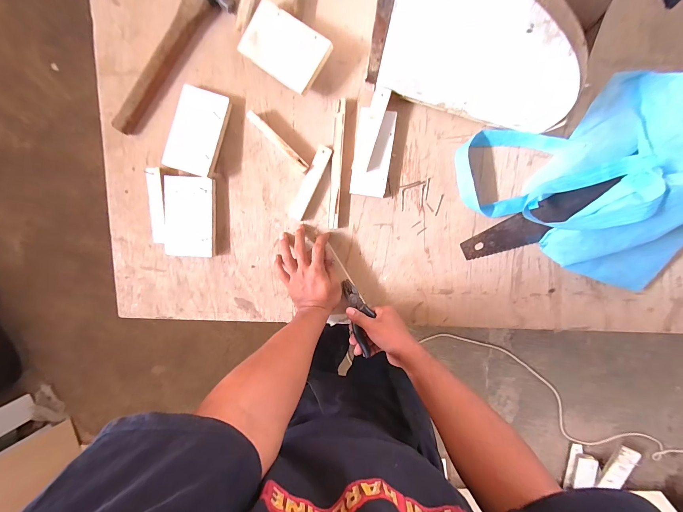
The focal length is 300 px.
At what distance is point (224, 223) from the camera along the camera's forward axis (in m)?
0.578

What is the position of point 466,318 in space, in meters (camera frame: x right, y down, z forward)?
(0.251, 0.125, 0.594)

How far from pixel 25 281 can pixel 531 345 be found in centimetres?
219.9

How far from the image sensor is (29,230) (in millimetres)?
1230

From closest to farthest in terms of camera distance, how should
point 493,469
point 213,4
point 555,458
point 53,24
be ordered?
point 493,469, point 213,4, point 53,24, point 555,458

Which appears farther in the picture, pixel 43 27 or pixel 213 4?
pixel 43 27

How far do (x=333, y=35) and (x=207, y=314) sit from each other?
57.4cm

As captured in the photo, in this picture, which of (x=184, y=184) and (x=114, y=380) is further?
(x=114, y=380)

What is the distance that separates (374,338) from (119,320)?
1.360 meters

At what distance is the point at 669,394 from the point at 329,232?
1685 mm

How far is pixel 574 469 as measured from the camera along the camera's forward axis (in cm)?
129.0

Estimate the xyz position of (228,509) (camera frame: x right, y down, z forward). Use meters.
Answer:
(-0.085, 0.192, 0.225)

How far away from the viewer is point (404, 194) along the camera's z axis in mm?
560

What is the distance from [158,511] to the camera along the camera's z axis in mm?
197

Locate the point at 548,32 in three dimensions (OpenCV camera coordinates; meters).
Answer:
(0.199, -0.216, 0.286)

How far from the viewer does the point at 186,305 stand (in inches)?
23.64

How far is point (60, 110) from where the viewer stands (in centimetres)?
119.3

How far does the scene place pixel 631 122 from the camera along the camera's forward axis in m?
0.436

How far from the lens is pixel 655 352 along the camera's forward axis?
1.208 metres

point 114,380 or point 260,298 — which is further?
point 114,380

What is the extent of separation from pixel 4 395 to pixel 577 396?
245.3cm

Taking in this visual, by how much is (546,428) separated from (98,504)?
5.367 ft

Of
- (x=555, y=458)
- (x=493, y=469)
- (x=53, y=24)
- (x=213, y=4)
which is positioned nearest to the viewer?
(x=493, y=469)
